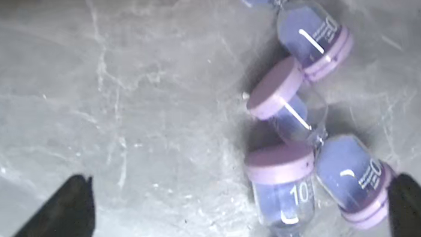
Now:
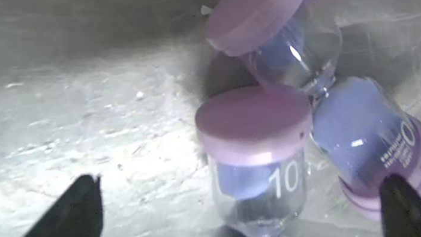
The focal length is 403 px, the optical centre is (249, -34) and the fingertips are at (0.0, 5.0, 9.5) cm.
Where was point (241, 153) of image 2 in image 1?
[272, 175]
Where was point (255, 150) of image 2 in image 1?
[280, 173]
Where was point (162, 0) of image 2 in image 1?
[220, 90]
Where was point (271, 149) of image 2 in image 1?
[289, 172]
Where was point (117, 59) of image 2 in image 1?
[195, 128]
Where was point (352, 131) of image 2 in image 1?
[340, 166]
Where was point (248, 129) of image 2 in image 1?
[275, 160]
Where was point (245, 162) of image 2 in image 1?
[274, 181]
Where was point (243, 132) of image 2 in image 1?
[272, 162]
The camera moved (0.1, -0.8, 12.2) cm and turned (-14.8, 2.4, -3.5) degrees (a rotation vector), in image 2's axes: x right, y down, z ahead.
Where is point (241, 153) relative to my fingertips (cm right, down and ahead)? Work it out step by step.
Match in image 1: (272, 175)
Lens distortion: small, but non-square pixels can throw off triangulation
Depth by eye ≈ 13.6 cm
Right of the camera ≈ -0.2 cm
Down from the camera ≈ 5.9 cm
From the fingertips = (right, down, depth) − fingertips = (-0.2, 5.9, 13.6) − (0.0, 5.0, 9.5) = (-0.2, 0.9, 4.1) cm
Between the fingers? no
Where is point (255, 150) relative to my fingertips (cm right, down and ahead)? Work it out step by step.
Match in image 1: (280, 173)
Lens distortion: small, but non-square pixels can throw off triangulation
Depth by eye ≈ 13.5 cm
Right of the camera ≈ 0.2 cm
Down from the camera ≈ 5.8 cm
From the fingertips = (right, down, depth) − fingertips = (0.2, 5.8, 13.5) − (0.0, 5.0, 9.5) = (0.2, 0.8, 4.0) cm
Between the fingers? no
